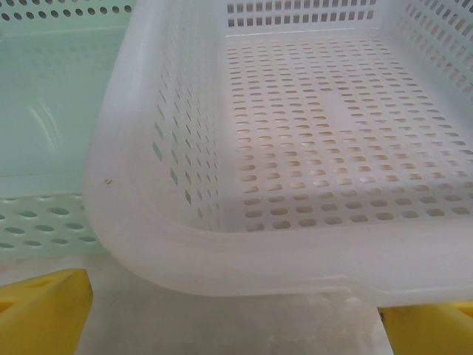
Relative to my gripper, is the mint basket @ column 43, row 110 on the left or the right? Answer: left
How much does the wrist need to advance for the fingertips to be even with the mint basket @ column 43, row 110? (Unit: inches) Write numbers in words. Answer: eight inches
